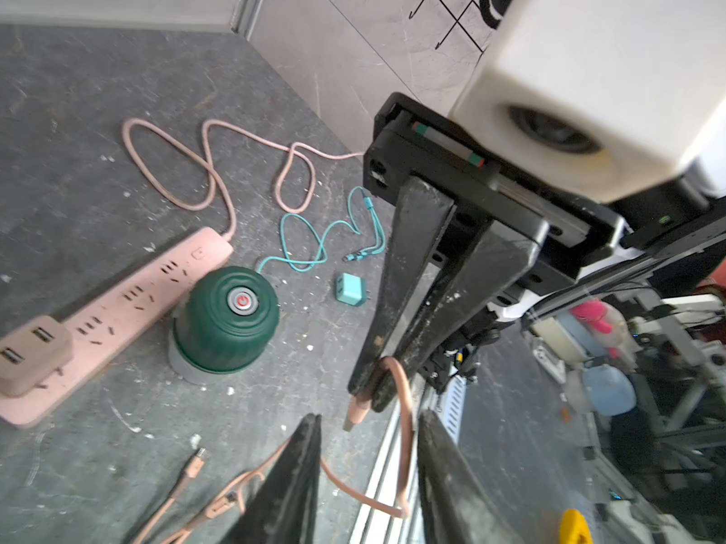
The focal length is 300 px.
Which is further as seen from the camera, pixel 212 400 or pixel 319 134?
pixel 319 134

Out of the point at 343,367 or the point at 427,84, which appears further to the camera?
the point at 427,84

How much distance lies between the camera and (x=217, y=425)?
320mm

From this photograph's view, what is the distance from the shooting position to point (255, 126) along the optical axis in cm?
57.2

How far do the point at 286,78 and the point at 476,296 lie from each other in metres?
0.850

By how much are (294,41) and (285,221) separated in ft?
1.628

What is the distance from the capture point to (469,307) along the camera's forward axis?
11.2 cm

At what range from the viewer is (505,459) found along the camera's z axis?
1.816 ft

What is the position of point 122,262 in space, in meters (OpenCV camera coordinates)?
(-0.261, -0.010, 0.336)

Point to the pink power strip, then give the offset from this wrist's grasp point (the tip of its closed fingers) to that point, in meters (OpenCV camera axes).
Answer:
[121, 301], offset (-0.231, -0.021, 0.198)

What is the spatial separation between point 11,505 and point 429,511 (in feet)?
1.069

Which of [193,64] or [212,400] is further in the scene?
[193,64]

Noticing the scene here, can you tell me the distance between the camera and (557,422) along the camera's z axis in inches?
28.50

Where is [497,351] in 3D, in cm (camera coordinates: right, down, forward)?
(31.3, 17.2, 71.1)

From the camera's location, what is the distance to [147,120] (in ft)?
1.432

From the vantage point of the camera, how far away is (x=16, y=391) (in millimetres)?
219

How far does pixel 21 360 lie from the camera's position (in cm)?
21.0

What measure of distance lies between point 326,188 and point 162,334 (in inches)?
15.16
